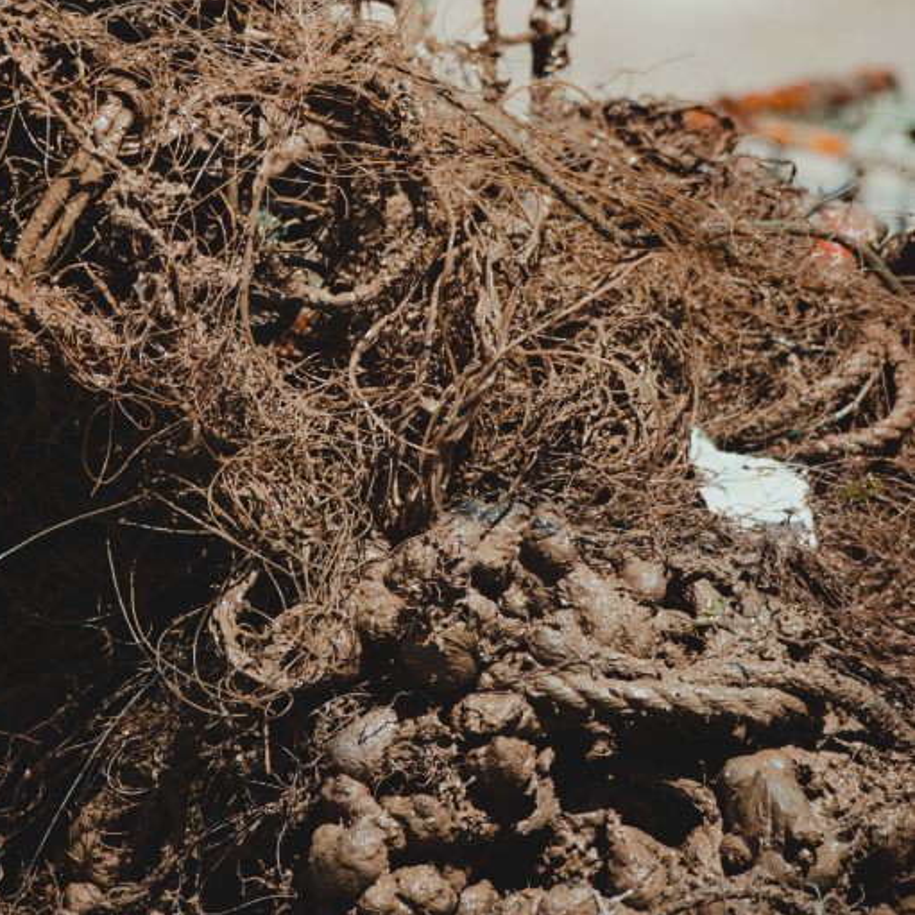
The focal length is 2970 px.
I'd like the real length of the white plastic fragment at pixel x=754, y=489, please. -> My estimate is 0.2 ft.
